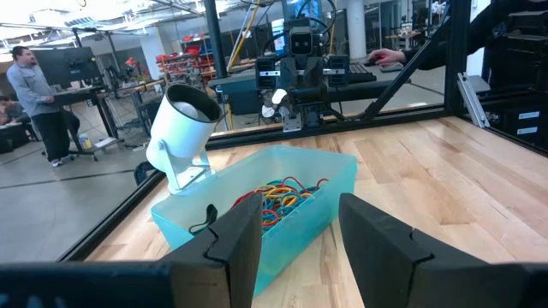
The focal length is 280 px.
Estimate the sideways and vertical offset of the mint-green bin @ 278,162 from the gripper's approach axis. The gripper should go 0.8 centimetres left and 12.5 centimetres down.
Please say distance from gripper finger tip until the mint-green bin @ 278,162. The gap is 39.2 centimetres.
